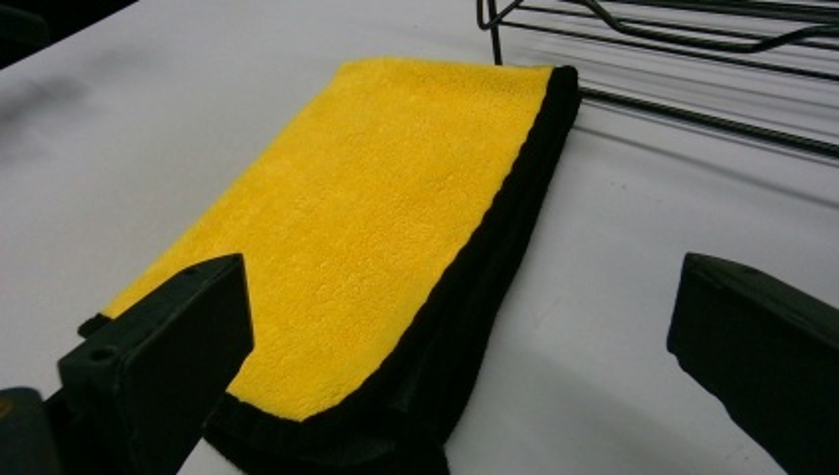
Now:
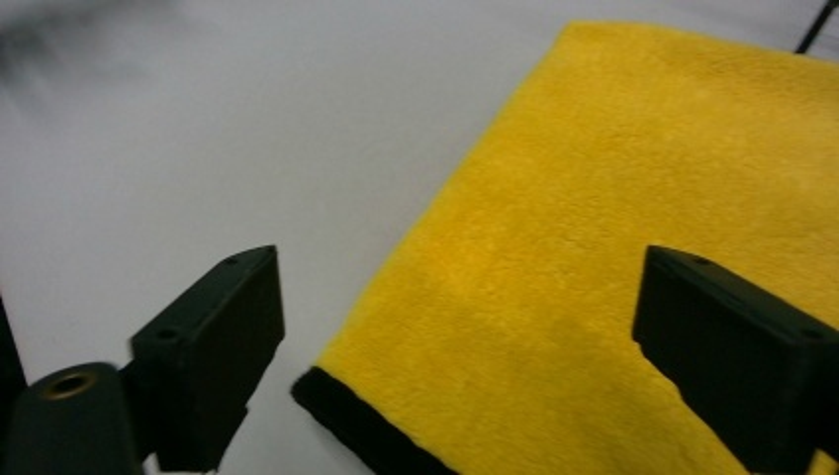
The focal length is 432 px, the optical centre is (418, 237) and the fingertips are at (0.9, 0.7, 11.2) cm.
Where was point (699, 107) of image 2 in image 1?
[407, 107]
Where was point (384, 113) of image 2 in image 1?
[214, 150]
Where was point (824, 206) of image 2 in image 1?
[460, 158]
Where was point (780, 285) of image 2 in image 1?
[424, 213]
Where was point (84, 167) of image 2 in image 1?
out of view
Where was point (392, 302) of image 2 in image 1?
[169, 268]
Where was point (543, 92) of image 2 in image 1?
[309, 114]
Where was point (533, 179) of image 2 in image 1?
[287, 173]
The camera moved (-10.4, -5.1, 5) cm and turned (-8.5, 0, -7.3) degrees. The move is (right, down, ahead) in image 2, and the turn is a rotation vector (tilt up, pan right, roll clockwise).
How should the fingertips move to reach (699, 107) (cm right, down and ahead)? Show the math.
Match in image 1: (407, 107)
Lens distortion: small
Without the rotation = (407, 107) rotated by (8.5, 0, 7.3) degrees = (428, 33)
Shift in x = 428 − 699 = -271 px
Pixels from centre = 428 − 418 = 10 px
Depth = (focal length × move right − pixels from centre × move ahead) / shift = (432 × (-10.4) − 10 × 5) / (-271) = (-4492.8 − 50) / (-271) = -4542.8 / (-271) = 16.8 cm
Right of the camera ≈ 11.1 cm
Down from the camera ≈ -5.1 cm
Offset = (right, down, depth) − fingertips = (11.1, -5.1, 16.8) − (0.9, 0.7, 11.2) = (10.2, -5.8, 5.6) cm
Is that point where the fingertips would close? no
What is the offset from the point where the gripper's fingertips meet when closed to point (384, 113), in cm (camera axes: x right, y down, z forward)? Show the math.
Match in image 1: (214, 150)
Lens distortion: small
Without the rotation = (214, 150) rotated by (8.5, 0, 7.3) degrees = (222, 54)
Shift in x = 222 − 384 = -162 px
Pixels from centre = 222 − 418 = -196 px
Depth = (focal length × move right − pixels from centre × move ahead) / shift = (432 × (-10.4) − (-196) × 5) / (-162) = (-4492.8 − (-980)) / (-162) = -3512.8 / (-162) = 21.7 cm
Right of the camera = (x − centre x) × depth / focal length = (384 − 418) × 21.7 / 432 = -1.7 cm
Down from the camera = (y − centre y) × depth / focal length = (113 − 237) × 21.7 / 432 = -6.2 cm
Offset = (right, down, depth) − fingertips = (-1.7, -6.2, 21.7) − (0.9, 0.7, 11.2) = (-2.6, -6.9, 10.5) cm
Is that point where the fingertips would close? no
